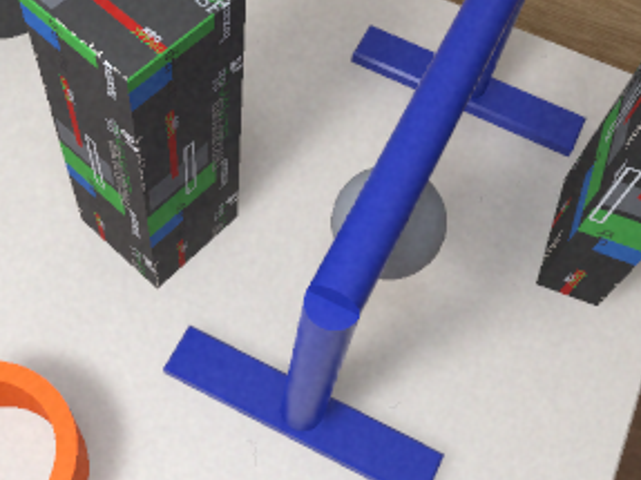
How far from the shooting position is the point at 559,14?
1040mm

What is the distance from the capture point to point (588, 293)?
555 millimetres

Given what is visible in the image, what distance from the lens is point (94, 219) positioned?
0.534 m

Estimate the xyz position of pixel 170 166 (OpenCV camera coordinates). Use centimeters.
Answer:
(-7.3, -3.6, 44.2)

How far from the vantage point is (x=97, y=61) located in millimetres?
365

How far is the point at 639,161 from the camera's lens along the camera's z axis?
0.437m

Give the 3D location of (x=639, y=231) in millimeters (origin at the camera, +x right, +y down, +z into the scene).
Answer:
(167, -5, 484)

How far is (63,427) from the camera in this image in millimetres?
451

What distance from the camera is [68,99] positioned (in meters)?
0.422

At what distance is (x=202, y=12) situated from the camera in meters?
0.377

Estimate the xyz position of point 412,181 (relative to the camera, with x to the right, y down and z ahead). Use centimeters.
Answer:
(3.9, -2.5, 38.7)

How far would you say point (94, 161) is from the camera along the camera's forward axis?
0.458m
